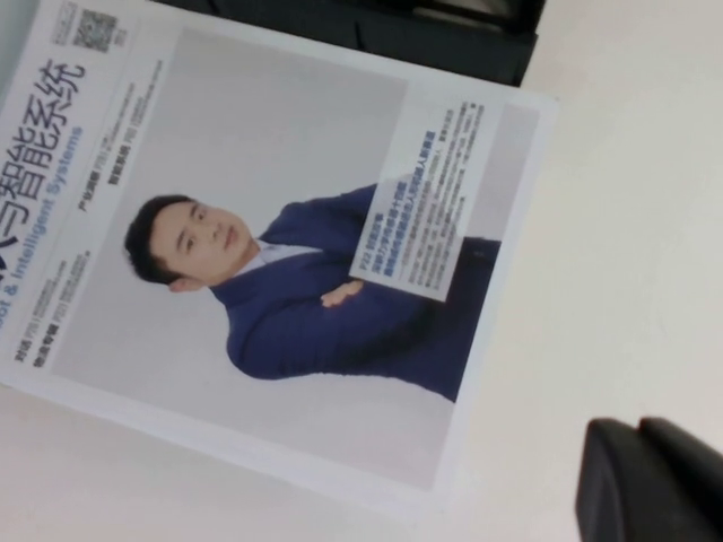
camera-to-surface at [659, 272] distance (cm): 38.1
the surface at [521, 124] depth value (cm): 35.2
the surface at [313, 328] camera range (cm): 34.3
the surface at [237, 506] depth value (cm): 36.8
